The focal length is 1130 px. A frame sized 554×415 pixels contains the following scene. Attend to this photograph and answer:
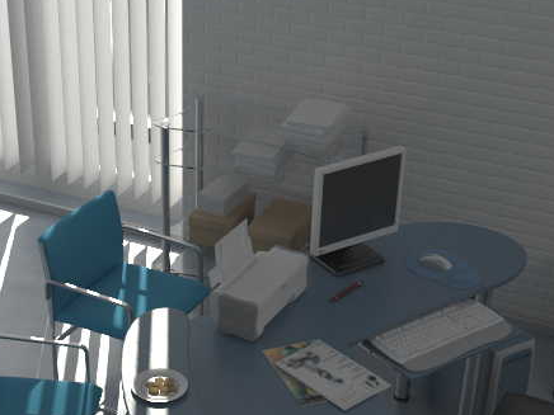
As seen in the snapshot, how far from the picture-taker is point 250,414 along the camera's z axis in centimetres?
328

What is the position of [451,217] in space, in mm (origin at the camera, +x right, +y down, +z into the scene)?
(764, 46, 5072)

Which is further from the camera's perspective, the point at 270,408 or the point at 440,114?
the point at 440,114

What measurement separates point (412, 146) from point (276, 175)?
61 cm

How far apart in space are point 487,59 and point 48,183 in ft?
8.52

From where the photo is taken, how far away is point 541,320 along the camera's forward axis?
16.8 feet

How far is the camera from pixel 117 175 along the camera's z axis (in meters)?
5.72

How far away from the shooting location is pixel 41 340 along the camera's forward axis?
393 centimetres

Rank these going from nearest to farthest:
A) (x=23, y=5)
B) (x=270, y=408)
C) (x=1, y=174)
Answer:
(x=270, y=408)
(x=23, y=5)
(x=1, y=174)

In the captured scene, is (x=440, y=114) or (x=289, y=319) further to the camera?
(x=440, y=114)

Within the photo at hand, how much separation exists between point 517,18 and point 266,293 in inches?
68.1

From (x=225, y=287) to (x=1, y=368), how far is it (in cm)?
148

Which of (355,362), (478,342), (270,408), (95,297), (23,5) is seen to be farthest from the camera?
(23,5)

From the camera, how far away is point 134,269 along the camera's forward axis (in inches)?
184

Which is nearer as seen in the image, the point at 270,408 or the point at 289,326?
the point at 270,408

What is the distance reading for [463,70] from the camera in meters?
4.77

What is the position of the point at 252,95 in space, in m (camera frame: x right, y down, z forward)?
(-0.12, -0.51, 5.20)

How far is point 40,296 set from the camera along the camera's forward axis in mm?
5195

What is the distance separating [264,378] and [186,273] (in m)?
1.83

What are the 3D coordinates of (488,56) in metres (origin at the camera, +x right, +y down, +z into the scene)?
(0.85, -0.61, 4.70)

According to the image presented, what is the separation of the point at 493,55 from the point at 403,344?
1.52 meters

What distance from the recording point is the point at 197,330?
12.0 feet

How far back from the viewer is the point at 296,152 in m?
4.71
